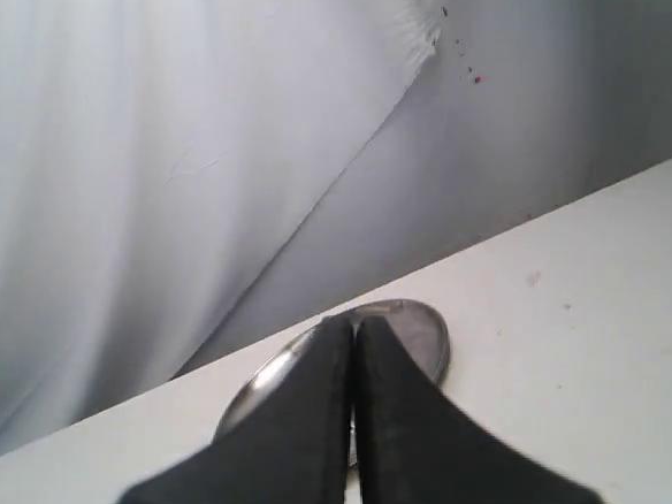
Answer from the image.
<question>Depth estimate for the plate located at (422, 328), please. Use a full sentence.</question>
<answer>From where the picture was taken, the plate located at (422, 328) is about 58 cm away.</answer>
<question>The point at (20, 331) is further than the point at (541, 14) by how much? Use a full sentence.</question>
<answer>The depth gap between the point at (541, 14) and the farther point at (20, 331) is 32 cm.</answer>
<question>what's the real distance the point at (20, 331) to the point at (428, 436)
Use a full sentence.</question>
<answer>The 3D distance between the point at (20, 331) and the point at (428, 436) comes to 124 cm.</answer>
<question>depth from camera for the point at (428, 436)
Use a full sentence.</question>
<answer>The point at (428, 436) lies at roughly 8 cm from the camera.</answer>
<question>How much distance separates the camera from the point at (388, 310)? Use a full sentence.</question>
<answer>The point at (388, 310) has a depth from the camera of 64 cm.</answer>
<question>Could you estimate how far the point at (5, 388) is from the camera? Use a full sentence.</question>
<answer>The camera is separated from the point at (5, 388) by 121 cm.</answer>
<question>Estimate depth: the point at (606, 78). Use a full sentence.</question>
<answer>By my estimate, the point at (606, 78) is 85 cm from the camera.</answer>
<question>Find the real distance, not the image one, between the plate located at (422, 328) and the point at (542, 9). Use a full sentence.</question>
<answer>The real-world distance between the plate located at (422, 328) and the point at (542, 9) is approximately 53 cm.</answer>
